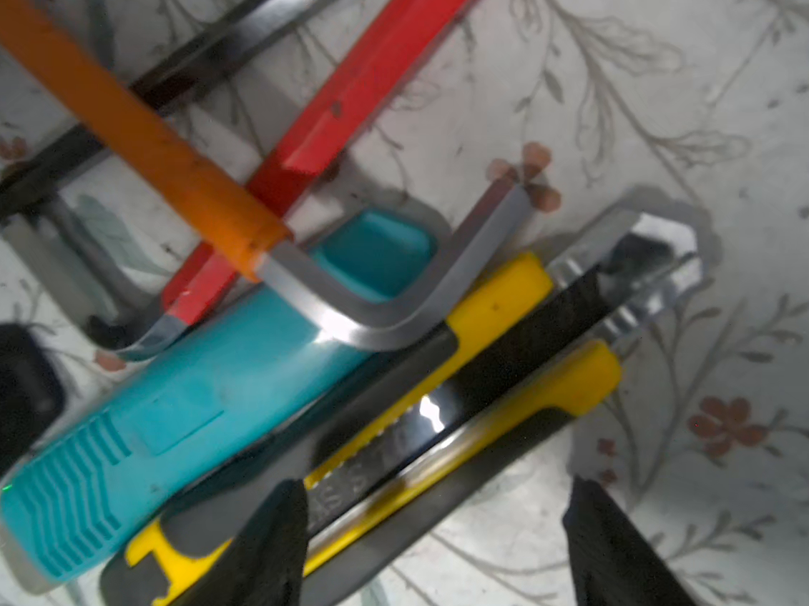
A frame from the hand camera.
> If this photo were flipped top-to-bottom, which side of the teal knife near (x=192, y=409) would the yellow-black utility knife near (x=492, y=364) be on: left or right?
Right.
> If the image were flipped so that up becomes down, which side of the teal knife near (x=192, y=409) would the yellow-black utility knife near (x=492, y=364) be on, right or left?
Right.
